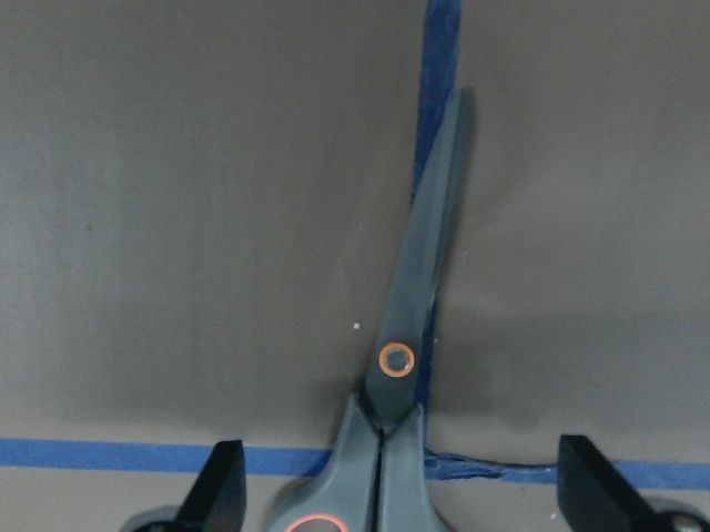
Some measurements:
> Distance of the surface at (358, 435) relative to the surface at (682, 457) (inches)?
4.3 inches
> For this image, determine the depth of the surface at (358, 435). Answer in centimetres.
16.3 centimetres
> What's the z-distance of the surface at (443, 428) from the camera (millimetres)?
167 millimetres
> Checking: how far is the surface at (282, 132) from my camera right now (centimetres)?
15.0 centimetres
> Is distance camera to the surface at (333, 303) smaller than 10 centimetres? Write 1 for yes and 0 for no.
0
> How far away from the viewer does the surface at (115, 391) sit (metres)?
0.164 metres
